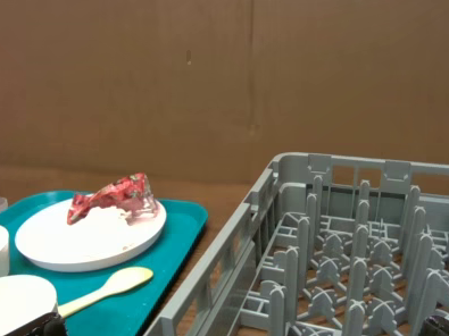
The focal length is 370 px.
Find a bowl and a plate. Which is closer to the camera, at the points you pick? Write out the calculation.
Bowl: pixel (2, 303), depth ≈ 26.2 cm
Plate: pixel (91, 245), depth ≈ 46.0 cm
Depths: 26.2 < 46.0
Closer to the camera: bowl
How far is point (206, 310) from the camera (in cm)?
26.6
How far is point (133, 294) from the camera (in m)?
0.384
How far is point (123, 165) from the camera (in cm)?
70.7
